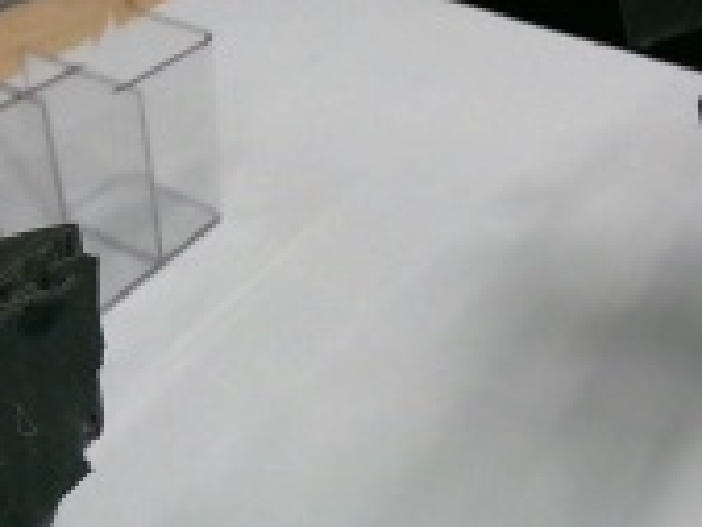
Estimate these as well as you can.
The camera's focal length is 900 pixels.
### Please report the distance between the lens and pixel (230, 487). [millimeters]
297 millimeters.

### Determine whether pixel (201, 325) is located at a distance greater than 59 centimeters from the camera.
Nope.

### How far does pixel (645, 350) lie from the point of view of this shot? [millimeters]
345 millimeters.

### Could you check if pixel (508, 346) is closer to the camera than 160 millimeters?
Nope.

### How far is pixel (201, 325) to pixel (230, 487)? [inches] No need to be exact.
3 inches.

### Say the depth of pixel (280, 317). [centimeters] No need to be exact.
36 centimeters.

